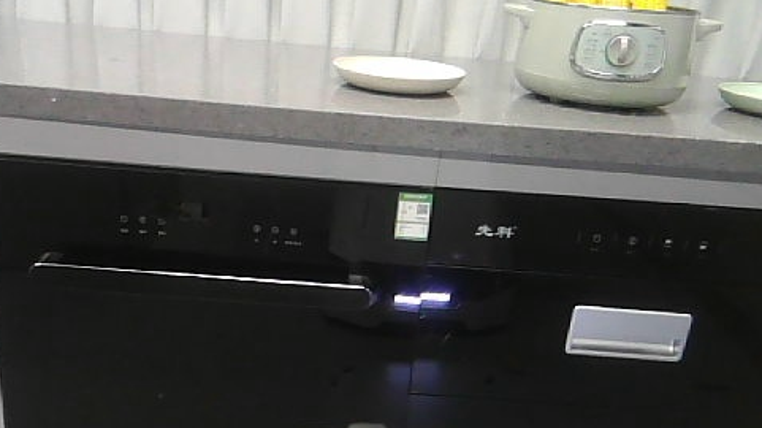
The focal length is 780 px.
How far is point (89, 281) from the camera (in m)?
1.06
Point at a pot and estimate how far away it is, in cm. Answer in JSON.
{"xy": [583, 54], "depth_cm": 105.7}
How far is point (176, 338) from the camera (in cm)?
110.7
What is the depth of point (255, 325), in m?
1.10
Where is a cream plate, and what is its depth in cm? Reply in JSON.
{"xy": [431, 80], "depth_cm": 108.5}
